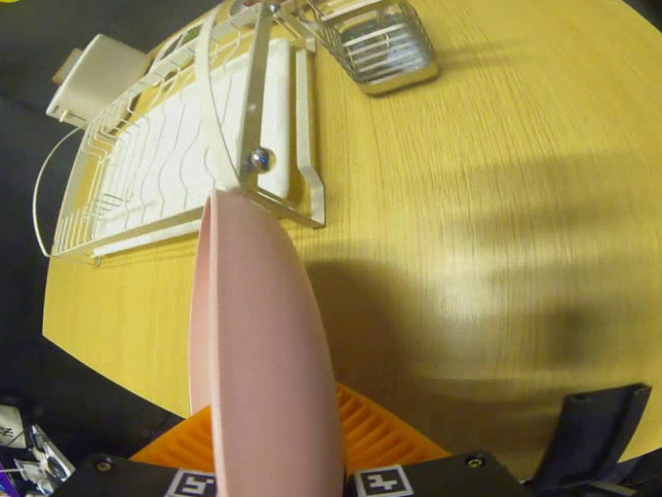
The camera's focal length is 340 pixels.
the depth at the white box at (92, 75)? 42.7 cm
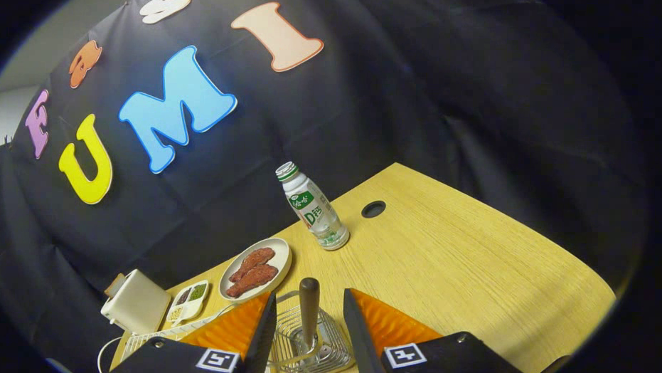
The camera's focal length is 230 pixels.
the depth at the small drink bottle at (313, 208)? 37.3 cm
